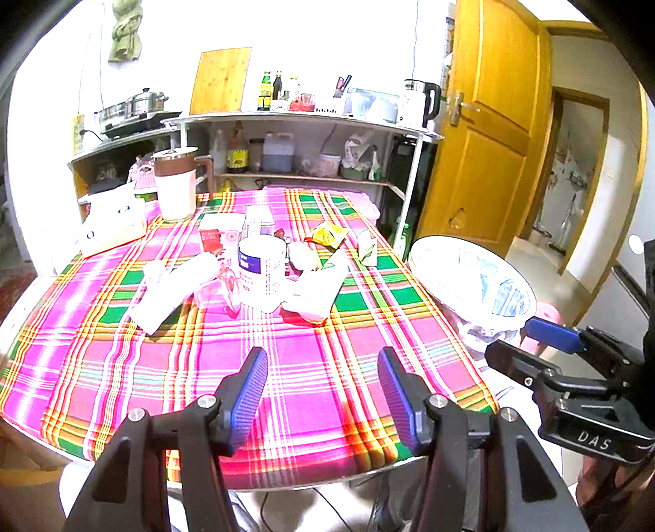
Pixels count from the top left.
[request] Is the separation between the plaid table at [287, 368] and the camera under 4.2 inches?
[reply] no
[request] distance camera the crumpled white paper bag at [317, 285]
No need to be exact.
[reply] It's roughly 9 inches from the lens.
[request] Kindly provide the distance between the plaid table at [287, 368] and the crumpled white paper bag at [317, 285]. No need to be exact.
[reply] That's roughly 3 inches.
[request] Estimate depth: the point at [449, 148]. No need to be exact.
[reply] I'd say 37 inches.
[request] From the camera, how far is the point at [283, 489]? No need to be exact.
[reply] Approximately 5 inches.
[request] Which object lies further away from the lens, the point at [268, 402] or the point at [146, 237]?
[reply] It would be the point at [146, 237].
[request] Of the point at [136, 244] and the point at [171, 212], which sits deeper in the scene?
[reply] The point at [171, 212] sits farther back.
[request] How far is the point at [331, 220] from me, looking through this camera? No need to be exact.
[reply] Depth: 18 inches.
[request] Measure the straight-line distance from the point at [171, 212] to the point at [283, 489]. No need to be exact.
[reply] Looks like 19 inches.
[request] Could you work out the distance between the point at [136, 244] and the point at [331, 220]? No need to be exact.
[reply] ~14 inches
